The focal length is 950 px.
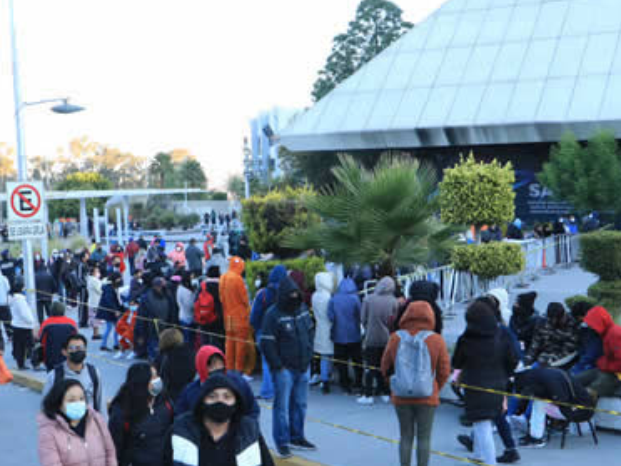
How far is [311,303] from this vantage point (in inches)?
510

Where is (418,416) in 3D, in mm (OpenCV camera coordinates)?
(899, 1540, 8036)

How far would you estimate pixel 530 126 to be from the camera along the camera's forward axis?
31784 millimetres

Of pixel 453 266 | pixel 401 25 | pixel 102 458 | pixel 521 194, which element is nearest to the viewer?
pixel 102 458

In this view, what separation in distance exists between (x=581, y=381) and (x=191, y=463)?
6267 mm

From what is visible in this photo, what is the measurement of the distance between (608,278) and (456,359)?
6296mm

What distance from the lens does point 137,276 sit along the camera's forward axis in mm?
18631

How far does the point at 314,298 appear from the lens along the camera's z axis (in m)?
12.4

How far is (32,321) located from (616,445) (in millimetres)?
9238

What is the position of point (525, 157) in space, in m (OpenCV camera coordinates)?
(7.70, -2.69, 35.19)

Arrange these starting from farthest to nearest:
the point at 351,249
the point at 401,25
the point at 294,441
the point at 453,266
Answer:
the point at 401,25 → the point at 453,266 → the point at 351,249 → the point at 294,441

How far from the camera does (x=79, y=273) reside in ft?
73.6

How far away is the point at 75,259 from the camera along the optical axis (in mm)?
22939

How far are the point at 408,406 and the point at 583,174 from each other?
21927 mm

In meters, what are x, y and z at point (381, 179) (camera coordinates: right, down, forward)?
(1.02, -0.77, 13.94)

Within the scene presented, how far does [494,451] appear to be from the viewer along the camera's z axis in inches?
346

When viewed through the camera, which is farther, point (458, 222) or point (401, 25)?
point (401, 25)

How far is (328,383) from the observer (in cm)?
1281

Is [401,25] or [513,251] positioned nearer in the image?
[513,251]

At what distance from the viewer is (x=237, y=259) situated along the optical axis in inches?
505

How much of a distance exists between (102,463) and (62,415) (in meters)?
0.37

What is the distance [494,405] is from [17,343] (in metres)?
9.60

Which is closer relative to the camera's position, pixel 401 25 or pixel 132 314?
pixel 132 314
